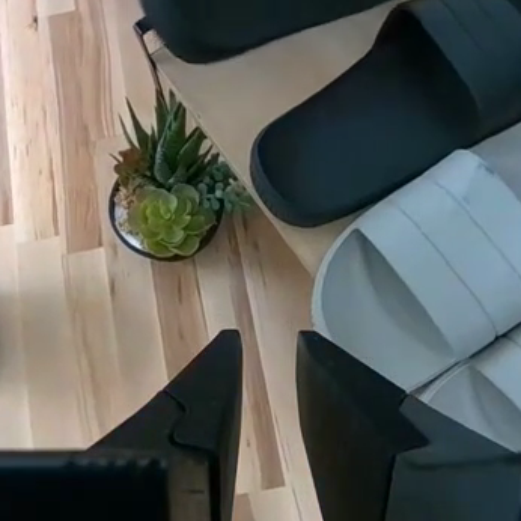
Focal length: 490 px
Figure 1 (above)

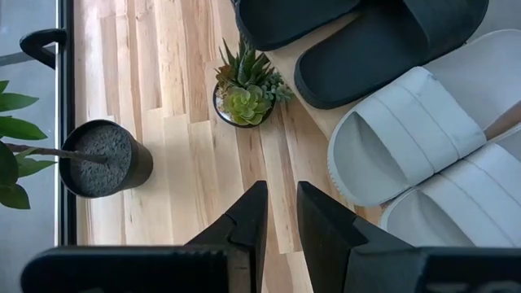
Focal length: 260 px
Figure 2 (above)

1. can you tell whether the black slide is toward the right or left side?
Right
